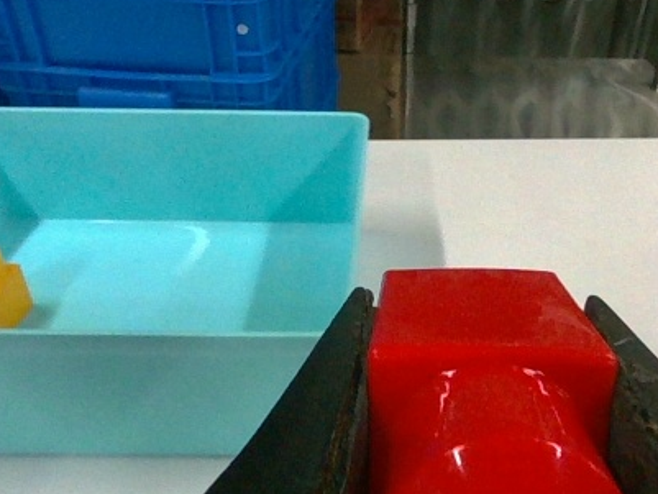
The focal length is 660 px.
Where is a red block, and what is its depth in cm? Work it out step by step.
Location: (489, 368)
Opposite edges: (371, 411), (609, 411)
Apparent size = 609 - 371 = 238 px
Physical size ≈ 3.0 cm
Distance = focal length * physical size / apparent size = 660 * 3.0 / 238 = 8.3 cm
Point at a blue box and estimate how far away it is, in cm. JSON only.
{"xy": [182, 240], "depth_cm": 52.5}
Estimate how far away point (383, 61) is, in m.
1.129
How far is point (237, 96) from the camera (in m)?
0.703
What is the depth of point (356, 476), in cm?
7.9
